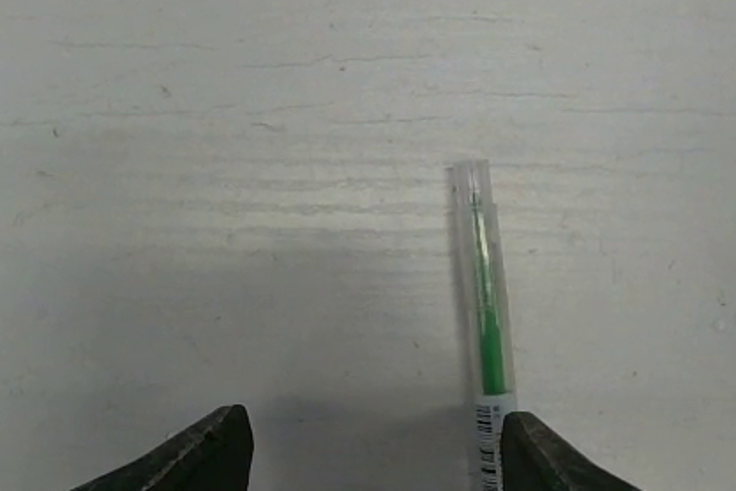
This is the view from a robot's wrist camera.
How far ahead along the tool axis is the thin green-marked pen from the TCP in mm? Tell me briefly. 39 mm more.
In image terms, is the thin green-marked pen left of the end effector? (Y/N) N
